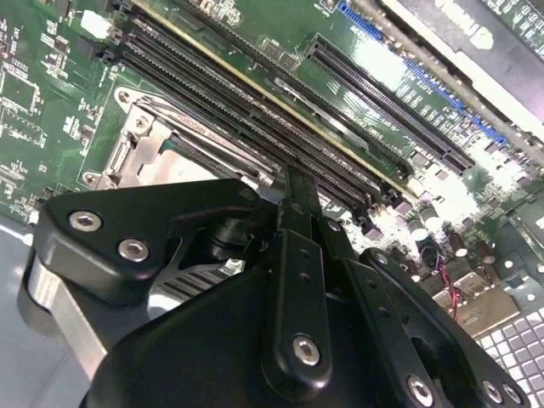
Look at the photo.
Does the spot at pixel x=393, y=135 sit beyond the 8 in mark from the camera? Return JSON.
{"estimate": false}
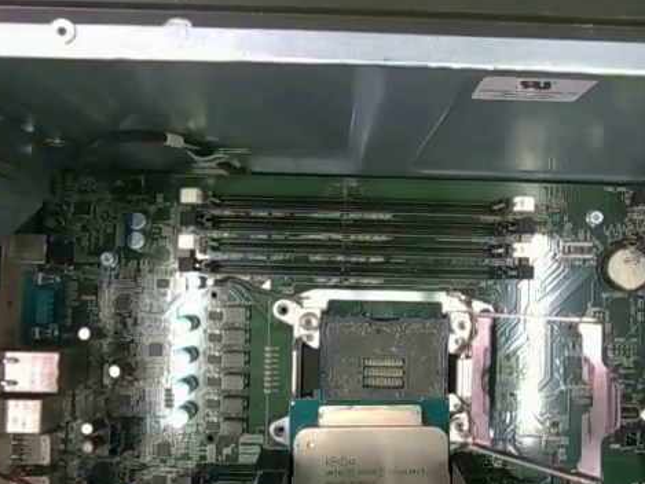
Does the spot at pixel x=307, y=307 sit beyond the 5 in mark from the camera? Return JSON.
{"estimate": true}
